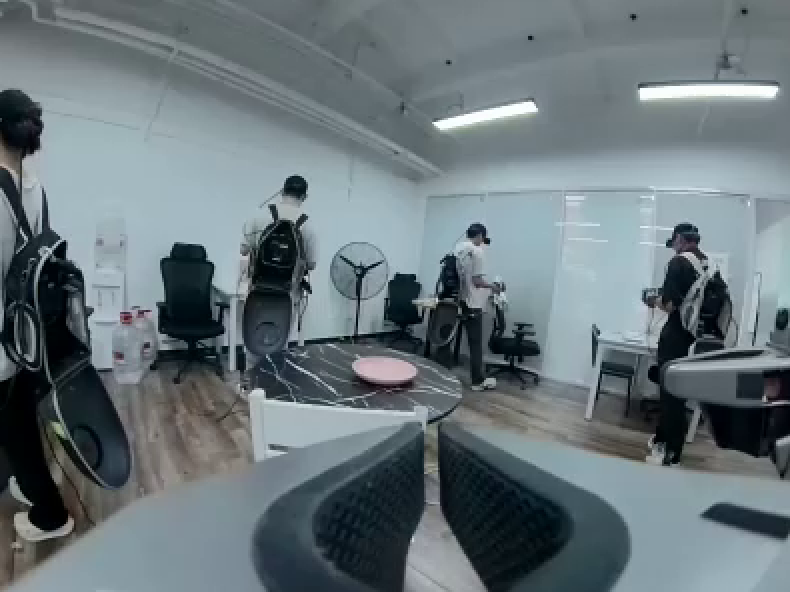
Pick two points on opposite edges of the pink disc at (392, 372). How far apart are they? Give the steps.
Actual size ≈ 24.4 cm
Endpoints: (353, 372), (417, 372)
Apparent size = 417 - 353 = 64 px
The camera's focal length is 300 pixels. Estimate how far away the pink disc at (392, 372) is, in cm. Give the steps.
Depth = focal length * actual size / apparent size = 300 * 24.4 / 64 = 114.4 cm
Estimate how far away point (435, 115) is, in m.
4.124
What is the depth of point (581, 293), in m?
3.327
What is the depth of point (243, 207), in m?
2.859
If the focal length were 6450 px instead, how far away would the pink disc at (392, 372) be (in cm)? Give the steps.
Depth = focal length * actual size / apparent size = 6450 * 24.4 / 64 = 2459.1 cm
